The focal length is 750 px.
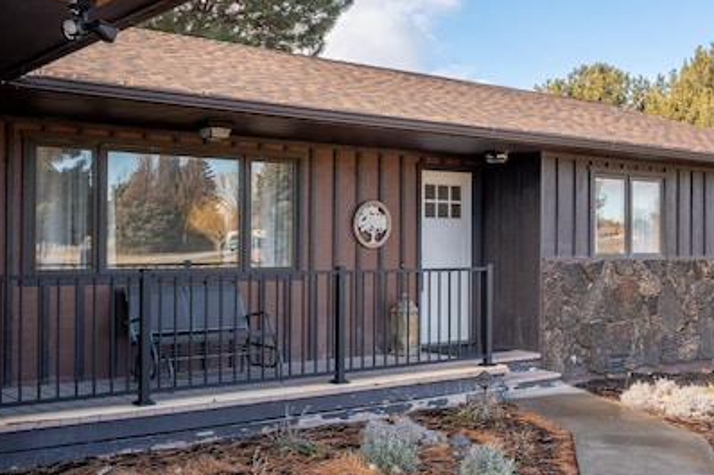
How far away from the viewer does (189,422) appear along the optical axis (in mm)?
5089

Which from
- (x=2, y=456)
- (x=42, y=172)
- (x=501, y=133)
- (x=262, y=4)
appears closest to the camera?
(x=2, y=456)

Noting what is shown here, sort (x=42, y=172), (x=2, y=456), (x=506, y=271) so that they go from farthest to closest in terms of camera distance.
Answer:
(x=506, y=271), (x=42, y=172), (x=2, y=456)

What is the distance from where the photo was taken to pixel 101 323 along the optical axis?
5.96 m

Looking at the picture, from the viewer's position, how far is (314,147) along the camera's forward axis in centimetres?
710

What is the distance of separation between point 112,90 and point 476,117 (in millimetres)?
3847

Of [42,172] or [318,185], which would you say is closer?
[42,172]

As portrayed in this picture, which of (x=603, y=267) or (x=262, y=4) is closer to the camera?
(x=603, y=267)

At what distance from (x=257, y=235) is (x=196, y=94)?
1854 millimetres

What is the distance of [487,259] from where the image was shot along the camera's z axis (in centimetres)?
836

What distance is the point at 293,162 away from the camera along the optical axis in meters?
7.00

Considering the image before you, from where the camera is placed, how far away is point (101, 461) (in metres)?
4.69

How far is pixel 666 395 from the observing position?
6833mm

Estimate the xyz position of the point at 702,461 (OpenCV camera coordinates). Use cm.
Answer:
(232, 151, 519)

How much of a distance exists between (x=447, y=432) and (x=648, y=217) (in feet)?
14.6

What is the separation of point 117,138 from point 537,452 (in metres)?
3.99

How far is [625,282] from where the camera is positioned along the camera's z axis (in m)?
8.56

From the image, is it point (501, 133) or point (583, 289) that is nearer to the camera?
point (501, 133)

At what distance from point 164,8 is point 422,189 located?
5025 mm

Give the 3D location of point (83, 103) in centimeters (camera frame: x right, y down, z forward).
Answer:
(-188, -92, 508)

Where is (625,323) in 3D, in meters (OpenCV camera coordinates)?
(2.97, 0.96, 8.54)

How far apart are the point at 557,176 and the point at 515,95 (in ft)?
9.44

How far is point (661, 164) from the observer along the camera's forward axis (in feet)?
29.3
